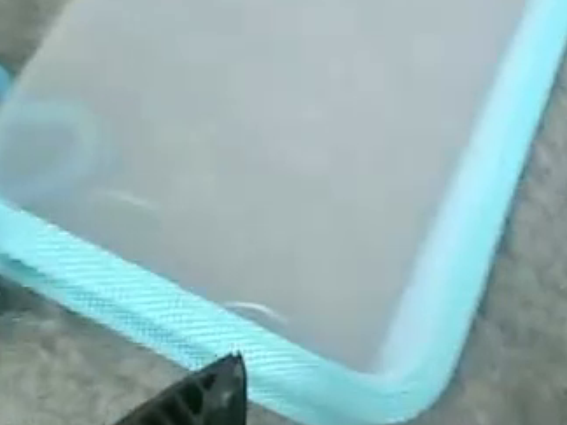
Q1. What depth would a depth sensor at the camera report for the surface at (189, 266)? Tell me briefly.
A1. Depth: 20.7 centimetres.

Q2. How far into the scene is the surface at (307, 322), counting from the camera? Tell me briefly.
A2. That's 20.9 centimetres.

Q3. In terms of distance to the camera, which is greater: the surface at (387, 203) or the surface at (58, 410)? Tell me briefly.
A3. The surface at (387, 203) lies farther out.

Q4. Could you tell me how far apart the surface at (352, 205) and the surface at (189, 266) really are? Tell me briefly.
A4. My estimate is 4.9 centimetres.

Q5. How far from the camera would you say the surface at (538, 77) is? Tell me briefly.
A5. About 24.1 centimetres.

